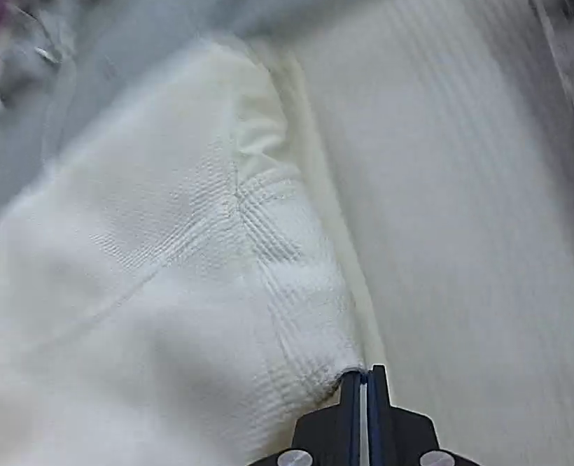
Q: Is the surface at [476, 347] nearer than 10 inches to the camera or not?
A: yes
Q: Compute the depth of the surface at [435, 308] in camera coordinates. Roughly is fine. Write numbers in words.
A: eight inches
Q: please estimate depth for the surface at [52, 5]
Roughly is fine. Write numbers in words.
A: eighteen inches
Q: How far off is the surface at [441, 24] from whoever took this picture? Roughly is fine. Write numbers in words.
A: nine inches
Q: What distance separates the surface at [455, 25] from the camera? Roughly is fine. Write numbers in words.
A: nine inches
